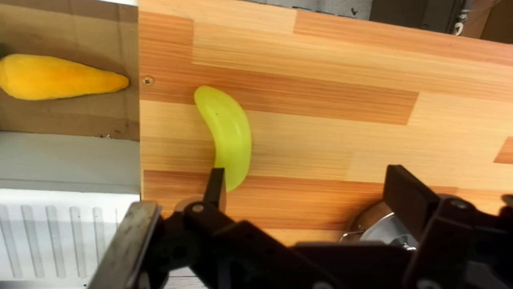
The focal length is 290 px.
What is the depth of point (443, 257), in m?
0.082
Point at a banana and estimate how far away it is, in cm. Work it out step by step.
Pixel: (234, 138)
Edge pixels: (214, 88), (242, 182)
Size in pixels = sqrt((242 - 214)^2 + (182 - 88)^2) = 98 px
True size ≈ 7.7 cm
Depth = focal length * true size / size in pixels = 290 * 7.7 / 98 = 22.8 cm
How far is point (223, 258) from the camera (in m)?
0.093
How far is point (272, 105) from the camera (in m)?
0.234
